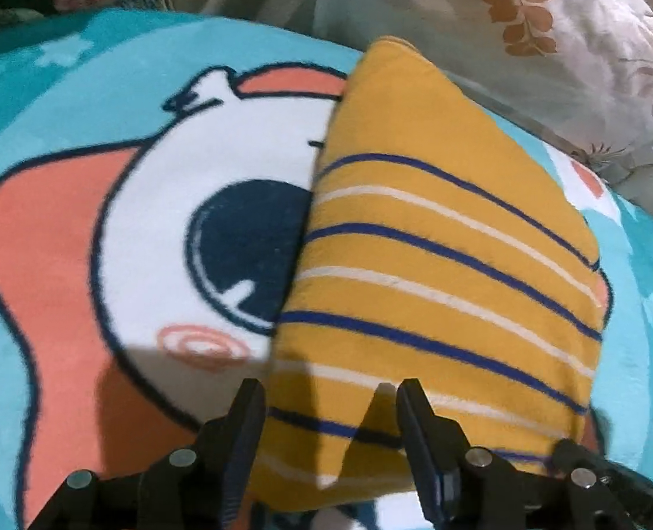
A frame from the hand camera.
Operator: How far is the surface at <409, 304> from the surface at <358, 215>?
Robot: About 0.045 m apart.
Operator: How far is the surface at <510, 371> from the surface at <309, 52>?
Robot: About 0.282 m apart.
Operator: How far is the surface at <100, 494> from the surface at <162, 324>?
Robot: About 0.116 m apart.
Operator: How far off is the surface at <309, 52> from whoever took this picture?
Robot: 0.273 m or so.
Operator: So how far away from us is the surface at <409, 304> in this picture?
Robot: Estimated at 0.144 m.
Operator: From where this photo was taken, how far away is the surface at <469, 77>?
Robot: The depth is 0.294 m.
